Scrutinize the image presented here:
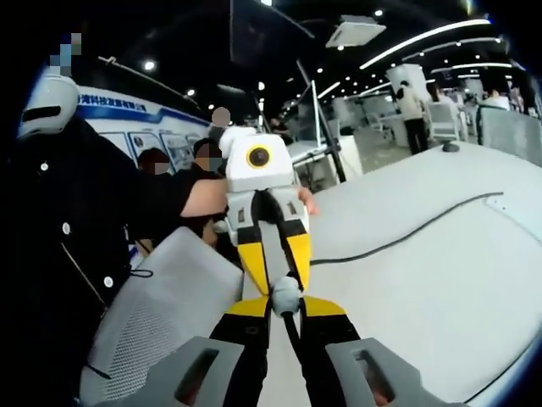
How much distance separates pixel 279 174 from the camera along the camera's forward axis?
18.4cm

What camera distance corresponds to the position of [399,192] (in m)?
0.417

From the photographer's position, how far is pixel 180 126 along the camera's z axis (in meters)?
2.568

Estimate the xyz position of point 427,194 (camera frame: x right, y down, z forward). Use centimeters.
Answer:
(38.5, -4.2, 34.4)

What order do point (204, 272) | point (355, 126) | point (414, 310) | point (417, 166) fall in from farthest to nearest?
point (355, 126)
point (417, 166)
point (204, 272)
point (414, 310)

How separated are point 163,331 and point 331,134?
0.804 metres

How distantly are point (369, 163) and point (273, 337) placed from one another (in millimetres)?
3359

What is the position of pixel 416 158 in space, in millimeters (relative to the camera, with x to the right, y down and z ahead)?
(582, -219, 569)

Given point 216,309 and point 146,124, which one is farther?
point 146,124

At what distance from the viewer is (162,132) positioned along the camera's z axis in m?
2.048

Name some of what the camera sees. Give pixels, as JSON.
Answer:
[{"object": "black cable", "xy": [293, 328]}]

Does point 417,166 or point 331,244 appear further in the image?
point 417,166

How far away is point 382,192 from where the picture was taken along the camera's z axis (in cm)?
45.8

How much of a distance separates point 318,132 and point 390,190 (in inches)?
11.84

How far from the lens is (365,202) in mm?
448

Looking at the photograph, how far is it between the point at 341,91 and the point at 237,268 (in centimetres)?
539.1

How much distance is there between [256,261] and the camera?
134mm

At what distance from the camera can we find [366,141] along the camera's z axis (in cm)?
406.4
